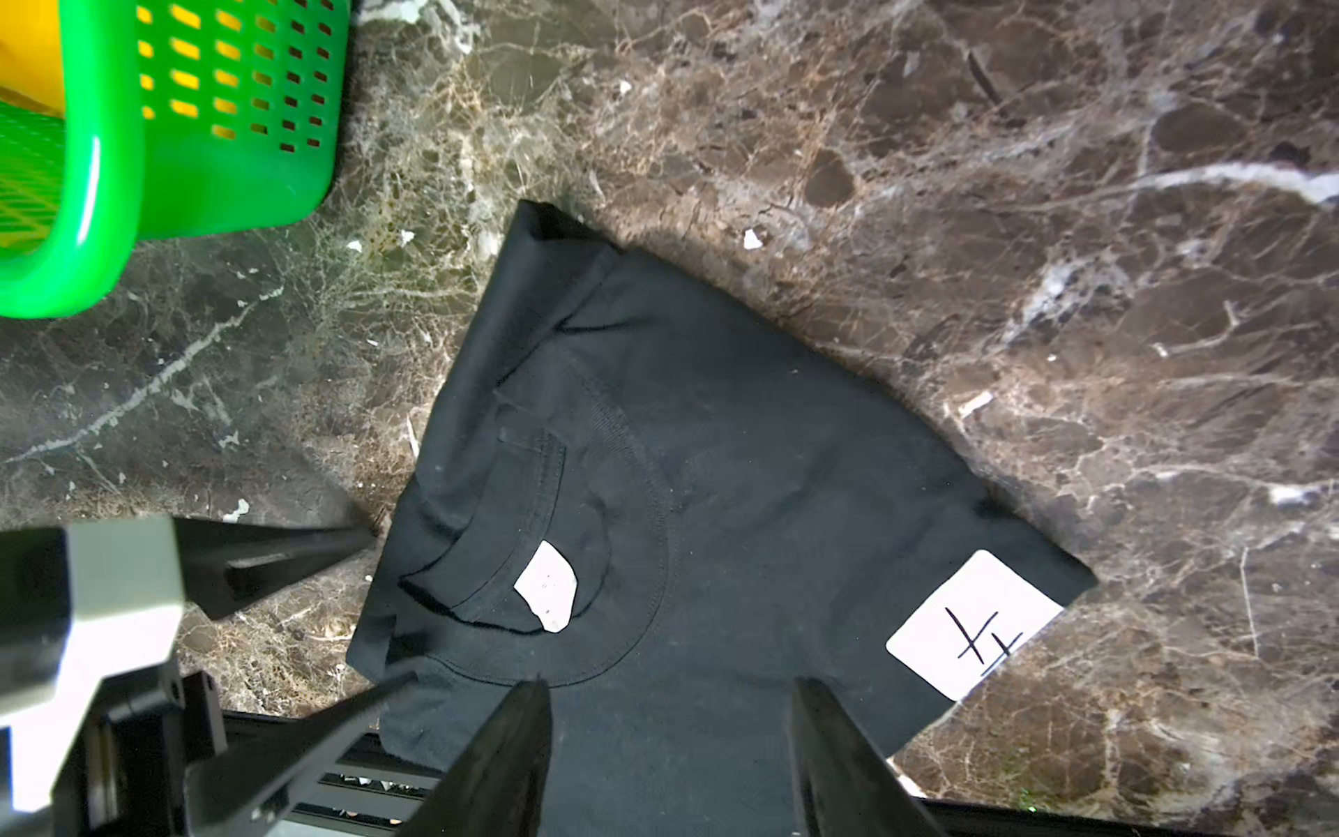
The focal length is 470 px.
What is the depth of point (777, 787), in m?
0.211
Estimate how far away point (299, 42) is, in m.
0.168
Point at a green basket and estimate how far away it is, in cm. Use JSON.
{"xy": [192, 137], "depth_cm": 15.0}
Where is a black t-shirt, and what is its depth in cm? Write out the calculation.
Location: (760, 513)
Endpoints: (421, 450), (932, 720)
Apparent span = sqrt((932 - 421)^2 + (720 - 450)^2) = 578 px
True span ≈ 23.2 cm
Depth = focal length * true span / apparent span = 470 * 23.2 / 578 = 18.9 cm
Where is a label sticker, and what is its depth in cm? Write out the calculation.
Location: (983, 614)
Endpoints: (920, 675), (1022, 578)
Apparent span = sqrt((1022 - 920)^2 + (675 - 578)^2) = 141 px
True span ≈ 4.9 cm
Depth = focal length * true span / apparent span = 470 * 4.9 / 141 = 16.3 cm
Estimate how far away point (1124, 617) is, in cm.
17.0
